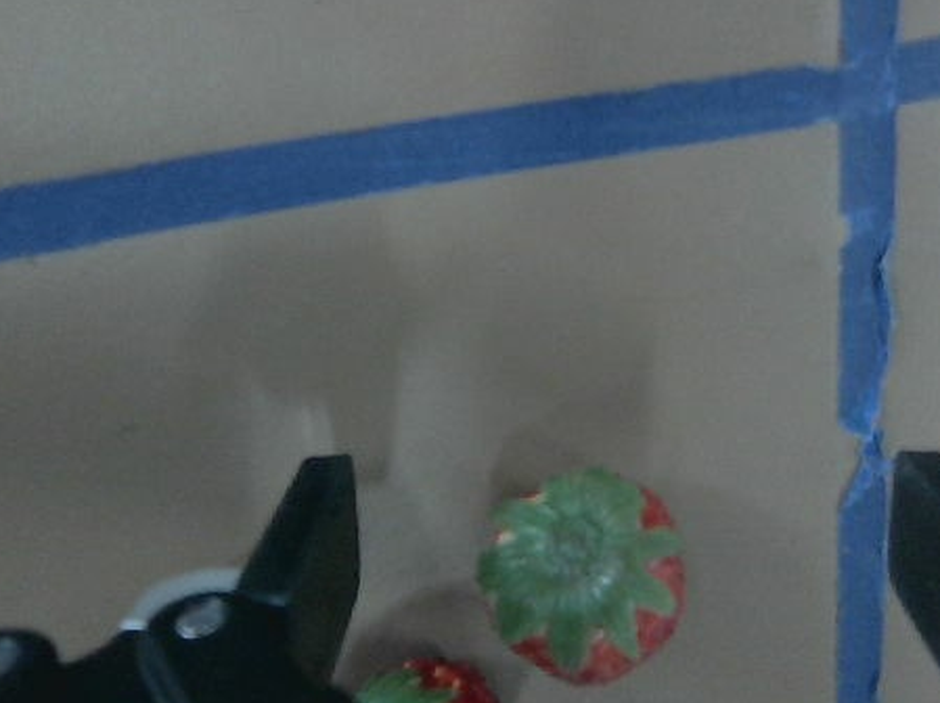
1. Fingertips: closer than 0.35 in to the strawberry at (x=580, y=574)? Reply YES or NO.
NO
